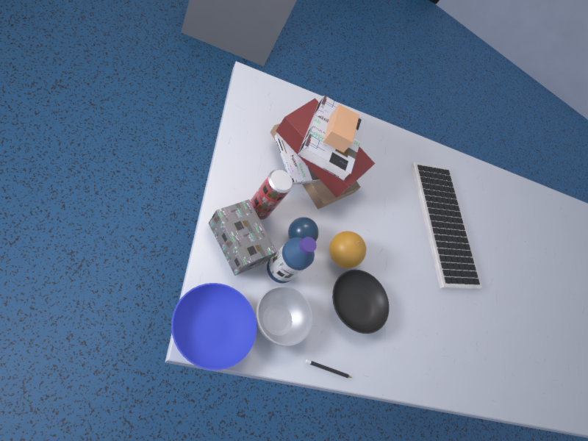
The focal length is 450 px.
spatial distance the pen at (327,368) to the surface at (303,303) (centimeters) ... 13.6
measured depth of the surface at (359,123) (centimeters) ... 105.7
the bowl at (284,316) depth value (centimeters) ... 91.1
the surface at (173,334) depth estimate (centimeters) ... 77.6
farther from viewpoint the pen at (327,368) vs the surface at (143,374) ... surface at (143,374)
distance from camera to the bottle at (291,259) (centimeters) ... 85.7
